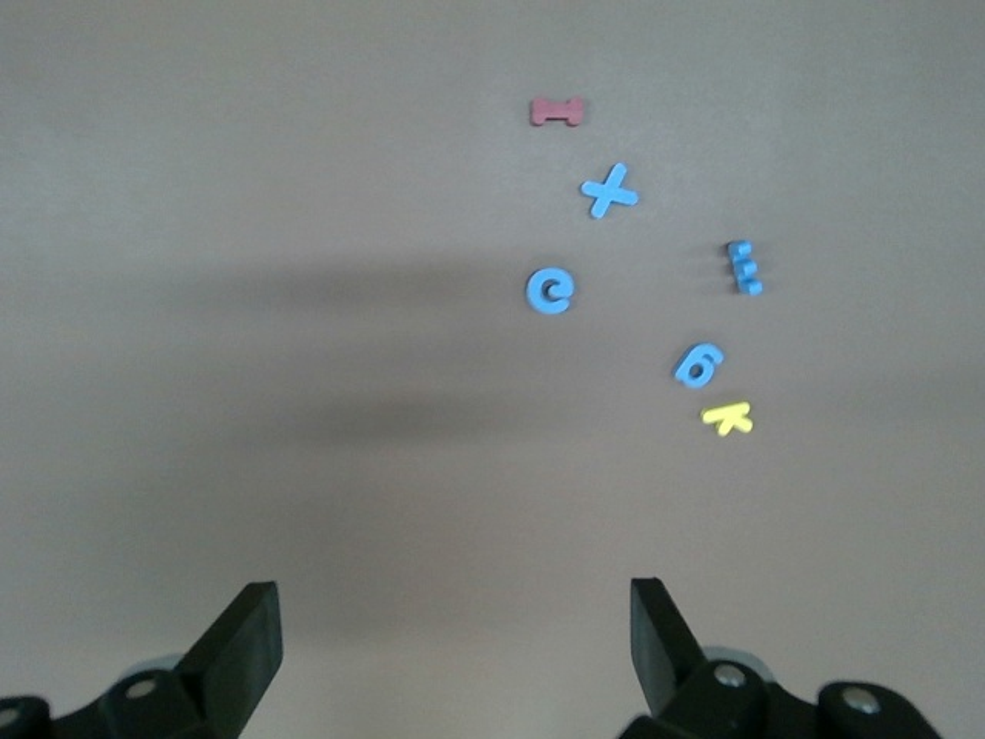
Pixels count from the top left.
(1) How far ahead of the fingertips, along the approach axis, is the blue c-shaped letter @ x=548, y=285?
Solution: 26.9 centimetres
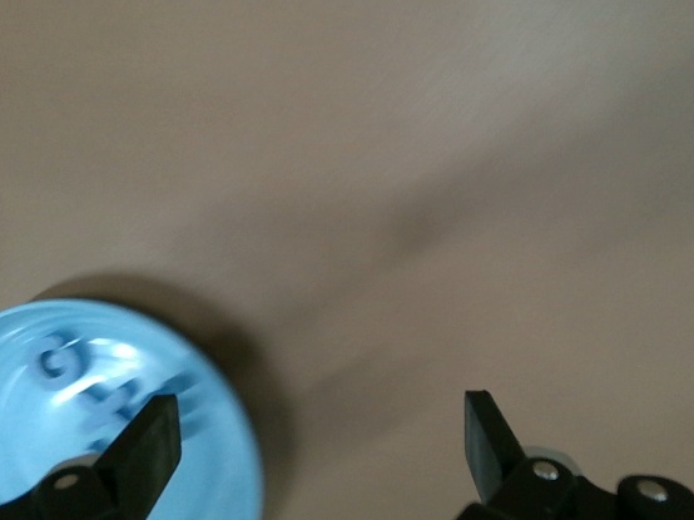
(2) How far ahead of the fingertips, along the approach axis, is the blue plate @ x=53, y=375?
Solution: 9.3 centimetres
